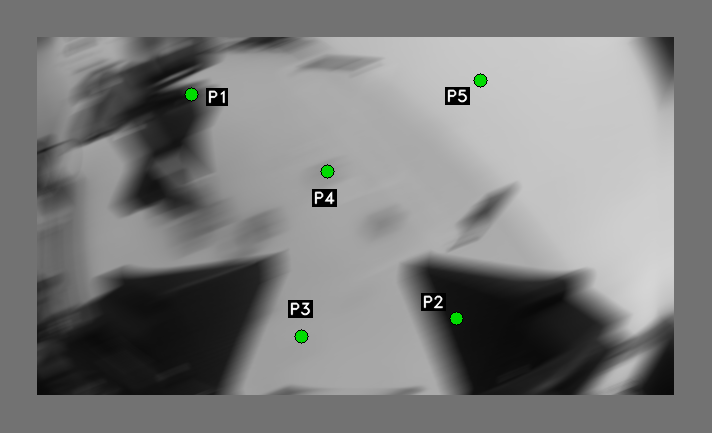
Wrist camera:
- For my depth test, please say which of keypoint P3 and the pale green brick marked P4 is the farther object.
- Looks like the pale green brick marked P4.
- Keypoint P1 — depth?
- Close to 0.156 m.
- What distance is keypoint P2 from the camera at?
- The depth is 0.064 m.
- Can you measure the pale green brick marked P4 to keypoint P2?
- Estimated: 0.325 m.
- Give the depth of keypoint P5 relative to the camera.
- About 0.437 m.
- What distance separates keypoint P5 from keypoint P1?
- Straight line: 0.598 m.
